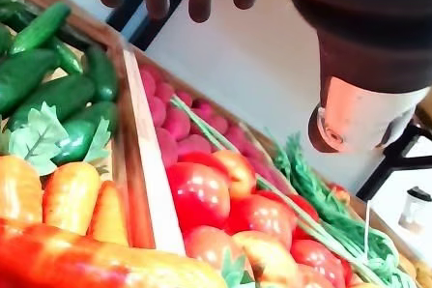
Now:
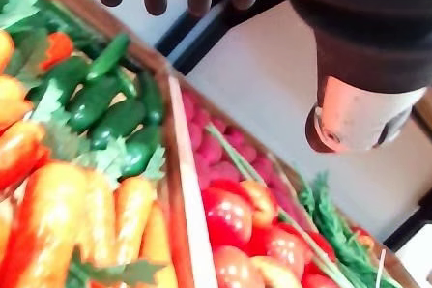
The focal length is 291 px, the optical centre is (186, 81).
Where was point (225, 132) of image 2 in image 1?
[193, 105]
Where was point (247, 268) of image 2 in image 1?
[230, 249]
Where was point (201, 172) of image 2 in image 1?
[166, 148]
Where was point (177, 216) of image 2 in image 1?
[138, 201]
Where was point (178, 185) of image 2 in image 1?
[137, 164]
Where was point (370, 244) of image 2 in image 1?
[347, 198]
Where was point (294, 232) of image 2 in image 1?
[276, 198]
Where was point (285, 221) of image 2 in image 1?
[265, 188]
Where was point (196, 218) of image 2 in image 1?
[162, 201]
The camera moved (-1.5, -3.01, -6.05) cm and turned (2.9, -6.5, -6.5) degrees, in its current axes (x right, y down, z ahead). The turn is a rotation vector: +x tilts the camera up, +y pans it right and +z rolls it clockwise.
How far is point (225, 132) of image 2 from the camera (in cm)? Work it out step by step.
In image 1: (193, 105)
Lens distortion: small
Without the rotation = (193, 105) rotated by (-2.9, 6.5, 6.5) degrees = (223, 123)
Shift in y = 123 − 132 = -9 px, too small to triangulate
Estimated depth ≈ 66.0 cm
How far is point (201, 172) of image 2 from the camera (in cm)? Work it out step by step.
In image 1: (166, 148)
Lens distortion: small
Without the rotation = (166, 148) rotated by (-2.9, 6.5, 6.5) degrees = (191, 163)
Shift in x = 191 − 201 = -10 px
Pixels from centre = 191 − 186 = 5 px
Depth = (focal length × move right − pixels from centre × move ahead) / shift = (291 × (-1.5) − 5 × (-6.05)) / (-10) = (-436.5 − (-30.25)) / (-10) = -406.25 / (-10) = 40.6 cm
